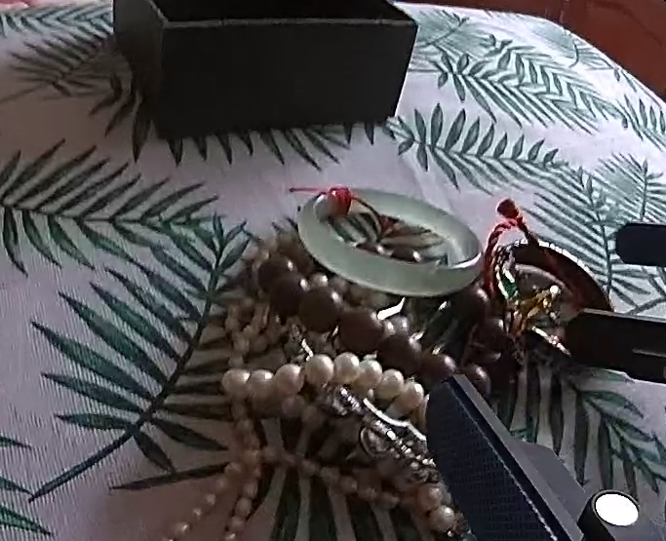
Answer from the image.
estimated depth of the spot at pixel (310, 486): 16 cm
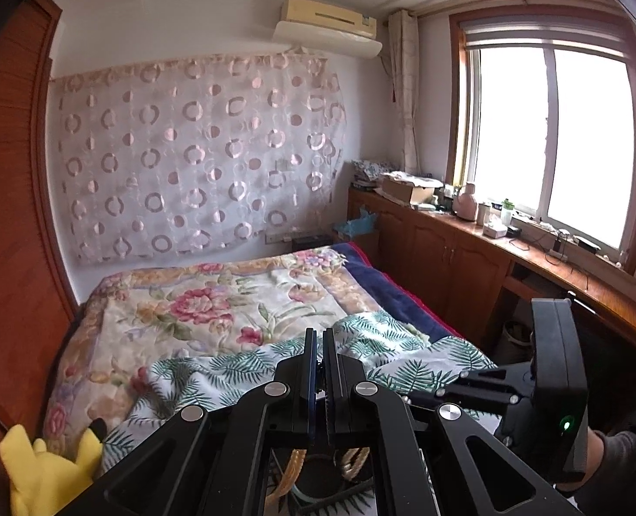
estimated depth of the spot at pixel (241, 309): 101 cm
